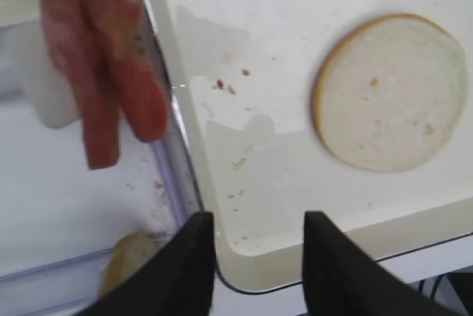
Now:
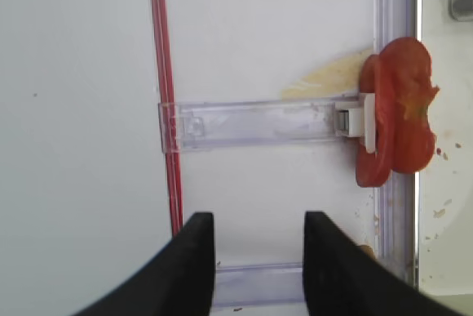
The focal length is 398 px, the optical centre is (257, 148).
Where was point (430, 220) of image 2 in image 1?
[230, 174]
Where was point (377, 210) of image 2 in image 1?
[157, 174]
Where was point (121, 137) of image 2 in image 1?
out of view
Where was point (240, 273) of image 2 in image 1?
out of view
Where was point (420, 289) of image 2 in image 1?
[234, 253]
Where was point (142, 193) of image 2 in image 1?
out of view
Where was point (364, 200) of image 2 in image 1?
[134, 166]
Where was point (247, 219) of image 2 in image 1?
out of view
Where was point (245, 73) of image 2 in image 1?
out of view
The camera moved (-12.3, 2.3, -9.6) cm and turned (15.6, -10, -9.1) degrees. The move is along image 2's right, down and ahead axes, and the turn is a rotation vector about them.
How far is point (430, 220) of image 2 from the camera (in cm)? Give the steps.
Same point in image 1: (230, 174)
Lens distortion: small
Without the rotation = (230, 174) rotated by (-15.6, 10, 9.1) degrees = (287, 288)
Disparity in x = 287 − 430 = -143 px
Pixels from centre = 287 − 257 = 30 px
Depth = (focal length × move right − pixels from centre × move ahead) / disparity = (398 × (-12.3) − 30 × (-9.6)) / (-143) = (-4895.4 − (-288)) / (-143) = -4607.4 / (-143) = 32.2 cm
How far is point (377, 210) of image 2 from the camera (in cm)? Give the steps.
Same point in image 1: (157, 174)
Lens distortion: small
Without the rotation = (157, 174) rotated by (-15.6, 10, 9.1) degrees = (214, 274)
Disparity in x = 214 − 377 = -163 px
Pixels from centre = 214 − 257 = -43 px
Depth = (focal length × move right − pixels from centre × move ahead) / disparity = (398 × (-12.3) − (-43) × (-9.6)) / (-163) = (-4895.4 − 412.8) / (-163) = -5308.2 / (-163) = 32.6 cm
